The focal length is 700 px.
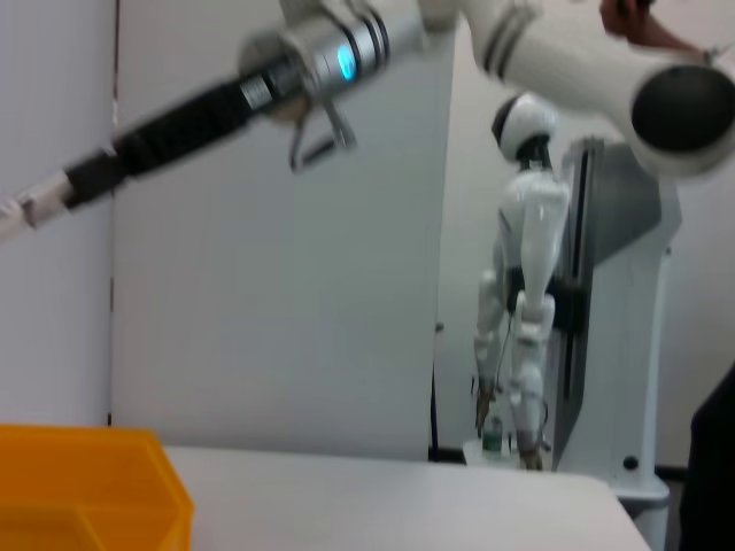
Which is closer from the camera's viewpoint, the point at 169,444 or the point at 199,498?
the point at 199,498

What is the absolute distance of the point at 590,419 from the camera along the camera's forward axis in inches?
79.73

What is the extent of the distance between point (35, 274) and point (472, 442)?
78.76 inches

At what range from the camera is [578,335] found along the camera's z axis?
2.005 metres

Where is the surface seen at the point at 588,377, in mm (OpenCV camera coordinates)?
(654, 283, 2014)

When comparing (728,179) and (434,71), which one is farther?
(728,179)

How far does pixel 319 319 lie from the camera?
84.9 cm

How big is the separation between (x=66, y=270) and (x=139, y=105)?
233 mm

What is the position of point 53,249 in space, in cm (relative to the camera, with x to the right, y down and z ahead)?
(-31.8, -3.0, 73.2)

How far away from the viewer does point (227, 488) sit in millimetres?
723

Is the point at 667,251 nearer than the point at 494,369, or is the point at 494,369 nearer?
the point at 667,251

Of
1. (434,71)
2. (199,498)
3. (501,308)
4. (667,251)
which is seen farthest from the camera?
(501,308)

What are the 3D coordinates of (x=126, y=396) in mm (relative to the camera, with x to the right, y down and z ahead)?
(-288, 147, 873)

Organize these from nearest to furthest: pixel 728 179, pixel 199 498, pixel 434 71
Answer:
pixel 199 498 → pixel 434 71 → pixel 728 179

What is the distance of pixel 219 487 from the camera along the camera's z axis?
0.725 metres

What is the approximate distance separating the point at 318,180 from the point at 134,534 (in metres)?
0.459

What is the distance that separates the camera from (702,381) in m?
2.711

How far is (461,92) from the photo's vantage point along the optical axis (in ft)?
8.592

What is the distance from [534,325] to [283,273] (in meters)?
1.152

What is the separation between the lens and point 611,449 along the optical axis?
6.647 ft

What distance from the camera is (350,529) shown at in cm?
64.2

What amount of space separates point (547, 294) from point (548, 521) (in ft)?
4.575

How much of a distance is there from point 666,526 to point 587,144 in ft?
4.037
